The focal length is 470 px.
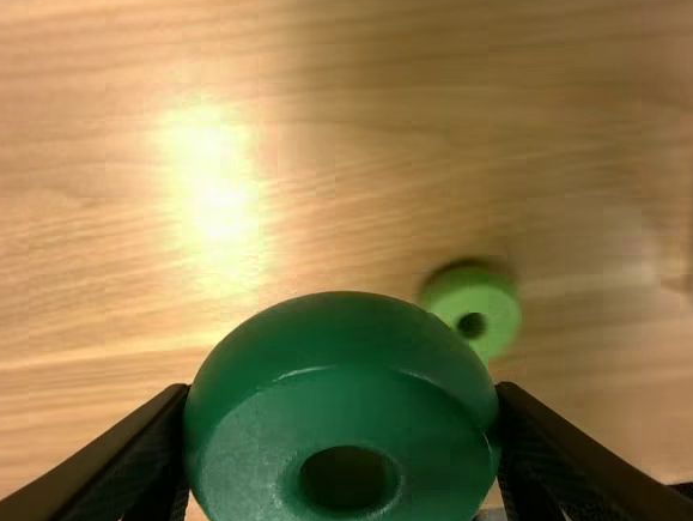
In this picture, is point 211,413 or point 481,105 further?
point 481,105

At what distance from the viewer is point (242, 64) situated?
7.50 inches

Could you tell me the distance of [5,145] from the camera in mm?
198

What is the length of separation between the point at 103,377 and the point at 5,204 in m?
0.11

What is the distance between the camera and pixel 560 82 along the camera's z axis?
20.3 centimetres

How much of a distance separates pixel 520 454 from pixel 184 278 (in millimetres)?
199

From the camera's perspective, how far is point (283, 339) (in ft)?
0.26

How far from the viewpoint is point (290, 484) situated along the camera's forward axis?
3.18 inches

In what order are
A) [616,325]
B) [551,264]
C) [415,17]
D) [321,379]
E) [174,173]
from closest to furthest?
1. [321,379]
2. [415,17]
3. [174,173]
4. [551,264]
5. [616,325]

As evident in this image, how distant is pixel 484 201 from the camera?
0.744 feet

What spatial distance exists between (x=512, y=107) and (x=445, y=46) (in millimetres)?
41

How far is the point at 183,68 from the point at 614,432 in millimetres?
331

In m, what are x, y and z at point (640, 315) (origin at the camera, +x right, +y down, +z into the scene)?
(0.166, 0.031, 0.265)

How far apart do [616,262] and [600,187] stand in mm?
47

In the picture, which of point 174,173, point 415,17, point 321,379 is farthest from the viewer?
point 174,173

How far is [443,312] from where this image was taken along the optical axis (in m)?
0.23

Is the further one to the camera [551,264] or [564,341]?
[564,341]

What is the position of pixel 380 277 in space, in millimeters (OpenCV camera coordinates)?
(17, 9, 242)

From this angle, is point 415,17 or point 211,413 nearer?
point 211,413

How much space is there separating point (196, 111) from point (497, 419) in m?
0.17

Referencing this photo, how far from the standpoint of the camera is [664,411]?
302mm

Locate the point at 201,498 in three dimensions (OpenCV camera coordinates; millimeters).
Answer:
(-25, 41, 80)

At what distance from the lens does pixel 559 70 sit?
201 millimetres
